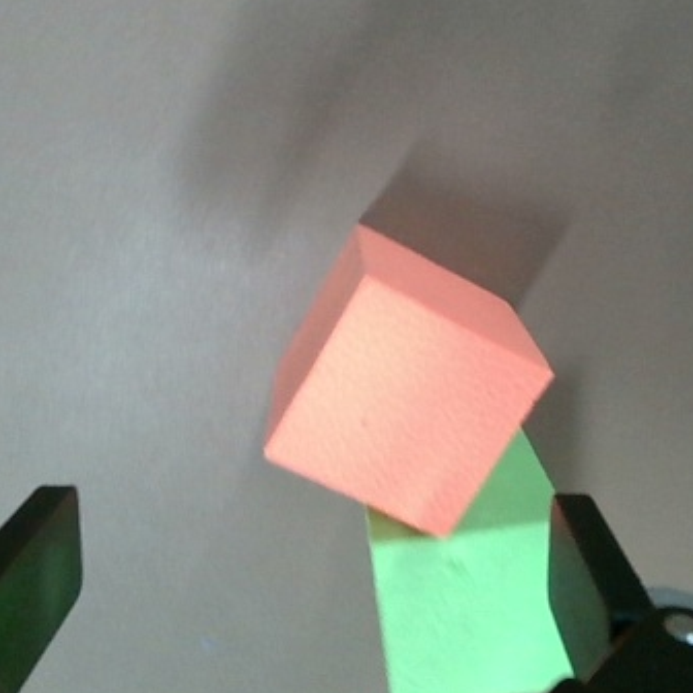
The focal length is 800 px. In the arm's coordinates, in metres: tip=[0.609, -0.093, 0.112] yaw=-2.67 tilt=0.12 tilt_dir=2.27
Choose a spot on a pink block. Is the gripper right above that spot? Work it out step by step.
Pink block: at (411, 374)
Spot straight below the gripper: (321, 417)
Error right in the image ~ 0.025 m
Error up in the image ~ 0.012 m
Image right, in the arm's axes = (cos(yaw), sin(yaw)) = (cos(-2.67), sin(-2.67)) = (-0.891, -0.454)
Image up, in the arm's axes = (-sin(yaw), cos(yaw)) = (0.454, -0.891)
Move = error right * image right + error up * image up = 0.025 * (-0.891, -0.454) + 0.012 * (0.454, -0.891) = (-0.017, -0.022) m
Target = tip + move = (0.609, -0.093) + (-0.017, -0.022) = (0.592, -0.115) m
Length of the move = sqrt((-0.017)**2 + (-0.022)**2) = 0.028 m
Lined up (within 0.02 m)? 0.028 >= 0.02, so no
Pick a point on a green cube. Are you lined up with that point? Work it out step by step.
Green cube: at (471, 636)
Spot straight below the gripper: (321, 417)
Error right in the image ~ 0.043 m
Error up in the image ~ -0.076 m
Image right, in the arm's axes = (cos(yaw), sin(yaw)) = (cos(-2.67), sin(-2.67)) = (-0.891, -0.454)
Image up, in the arm's axes = (-sin(yaw), cos(yaw)) = (0.454, -0.891)
Move = error right * image right + error up * image up = 0.043 * (-0.891, -0.454) + (-0.076) * (0.454, -0.891) = (-0.073, 0.048) m
Target = tip + move = (0.609, -0.093) + (-0.073, 0.048) = (0.536, -0.045) m
Length of the move = sqrt((-0.073)**2 + 0.048**2) = 0.087 m
Lined up (within 0.02 m)? 0.087 >= 0.02, so no
